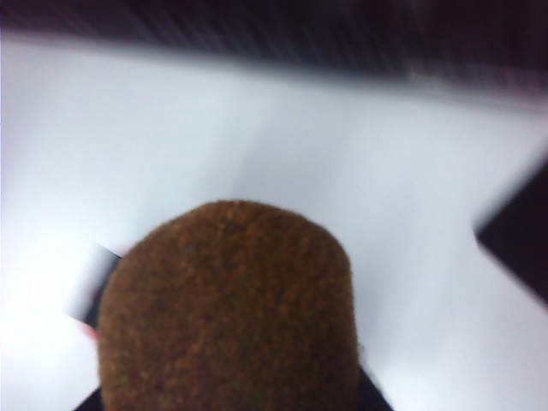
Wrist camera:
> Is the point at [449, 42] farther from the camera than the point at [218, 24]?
no
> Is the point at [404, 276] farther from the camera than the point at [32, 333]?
no
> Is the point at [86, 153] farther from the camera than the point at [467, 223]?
yes
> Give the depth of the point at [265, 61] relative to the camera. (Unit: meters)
roughly 0.240 m
